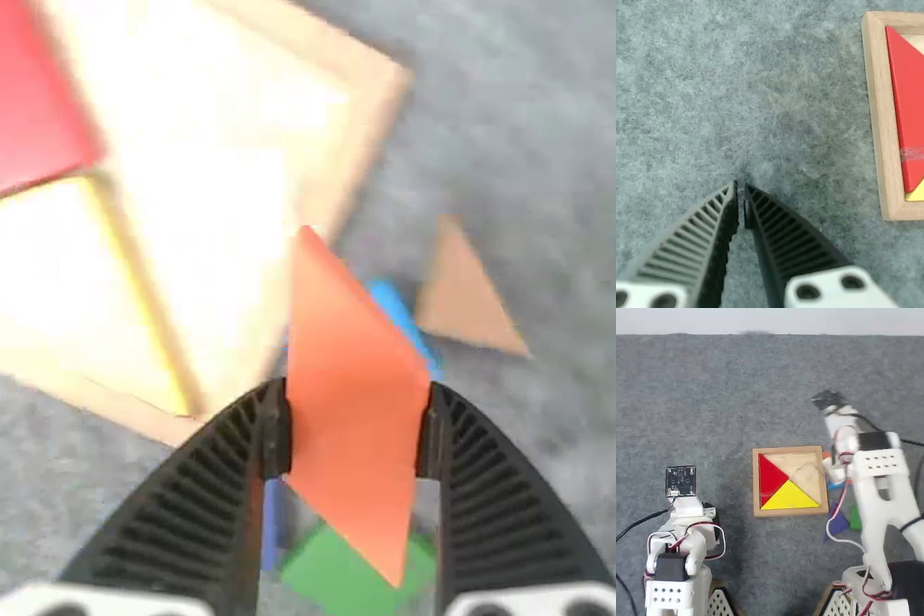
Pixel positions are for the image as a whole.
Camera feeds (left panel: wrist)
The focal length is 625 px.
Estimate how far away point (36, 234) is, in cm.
16.4
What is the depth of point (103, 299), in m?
0.17
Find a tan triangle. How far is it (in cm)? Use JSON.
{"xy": [467, 305], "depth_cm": 18.3}
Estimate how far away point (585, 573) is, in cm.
8.2
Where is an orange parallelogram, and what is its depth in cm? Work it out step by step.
Position in the image: (354, 444)
Edges: (288, 401), (424, 410)
Apparent span = √((424 - 288)² + (410 - 401)²) = 136 px
Physical span ≈ 2.6 cm
Depth = focal length · physical span / apparent span = 625 · 2.6 / 136 = 11.9 cm
